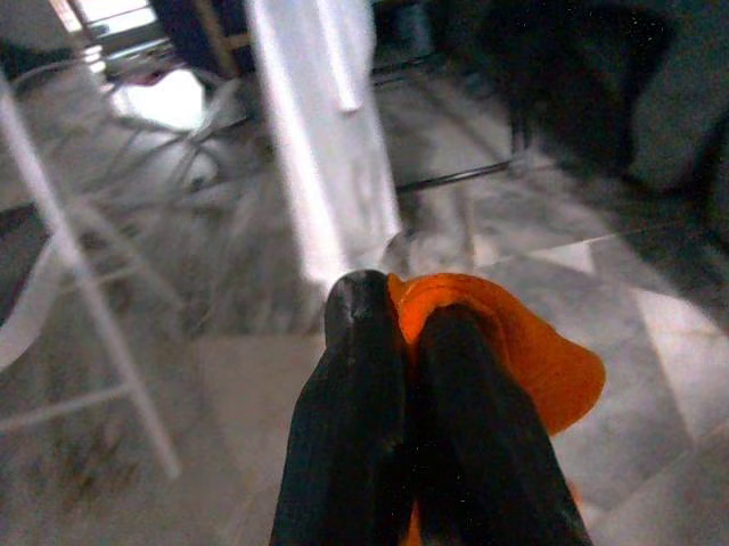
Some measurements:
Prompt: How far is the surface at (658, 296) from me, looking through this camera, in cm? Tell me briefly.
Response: The z-distance from the camera to the surface at (658, 296) is 89.5 cm.

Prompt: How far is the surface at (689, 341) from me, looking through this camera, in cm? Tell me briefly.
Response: The z-distance from the camera to the surface at (689, 341) is 83.0 cm.

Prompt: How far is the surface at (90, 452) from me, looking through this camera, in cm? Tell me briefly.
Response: The z-distance from the camera to the surface at (90, 452) is 85.3 cm.

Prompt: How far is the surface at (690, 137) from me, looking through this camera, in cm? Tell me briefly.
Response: The z-distance from the camera to the surface at (690, 137) is 85.7 cm.

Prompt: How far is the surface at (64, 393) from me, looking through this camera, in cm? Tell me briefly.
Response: The z-distance from the camera to the surface at (64, 393) is 92.8 cm.

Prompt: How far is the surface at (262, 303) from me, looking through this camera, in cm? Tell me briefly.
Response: The z-distance from the camera to the surface at (262, 303) is 103.3 cm.

